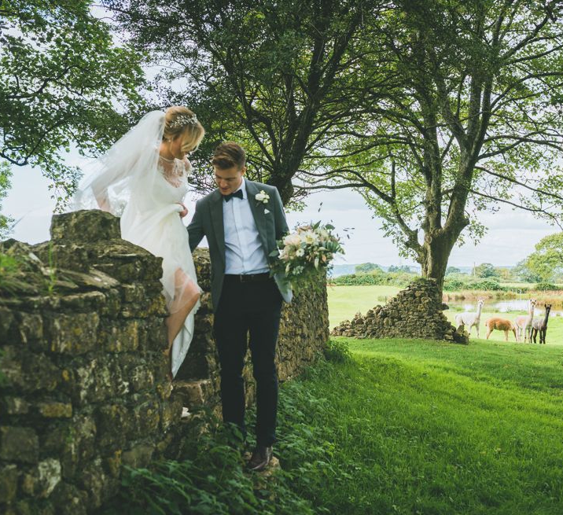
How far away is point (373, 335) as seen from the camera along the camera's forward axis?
1976 centimetres

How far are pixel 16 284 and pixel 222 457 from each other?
1829 millimetres

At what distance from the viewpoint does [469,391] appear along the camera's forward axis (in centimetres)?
871

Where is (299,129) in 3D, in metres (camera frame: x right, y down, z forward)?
(0.42, -3.05, 12.03)

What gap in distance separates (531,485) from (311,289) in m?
4.66

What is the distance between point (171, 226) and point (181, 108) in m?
0.99

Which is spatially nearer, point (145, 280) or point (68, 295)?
point (68, 295)

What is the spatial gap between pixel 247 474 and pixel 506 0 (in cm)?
1210

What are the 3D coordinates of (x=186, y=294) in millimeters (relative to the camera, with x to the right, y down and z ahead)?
(-676, 263, 3609)

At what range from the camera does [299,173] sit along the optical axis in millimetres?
18601

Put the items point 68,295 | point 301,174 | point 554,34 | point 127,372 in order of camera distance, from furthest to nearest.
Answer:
point 301,174
point 554,34
point 127,372
point 68,295

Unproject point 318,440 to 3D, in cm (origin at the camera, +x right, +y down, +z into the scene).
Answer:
(36, 179, 495)

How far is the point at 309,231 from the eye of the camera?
12.7ft

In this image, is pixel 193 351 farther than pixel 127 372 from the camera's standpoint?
Yes

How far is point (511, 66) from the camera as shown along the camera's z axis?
1401 centimetres

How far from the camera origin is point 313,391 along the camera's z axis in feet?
21.9

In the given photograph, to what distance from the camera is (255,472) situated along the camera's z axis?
3627 mm

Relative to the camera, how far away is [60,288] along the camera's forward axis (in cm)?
251

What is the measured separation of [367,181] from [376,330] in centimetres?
623

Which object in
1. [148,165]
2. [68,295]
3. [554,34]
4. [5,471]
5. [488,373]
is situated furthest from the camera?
[554,34]

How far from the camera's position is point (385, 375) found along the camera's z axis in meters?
8.89

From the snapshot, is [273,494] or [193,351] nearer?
[273,494]

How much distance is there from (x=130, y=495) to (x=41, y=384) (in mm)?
890
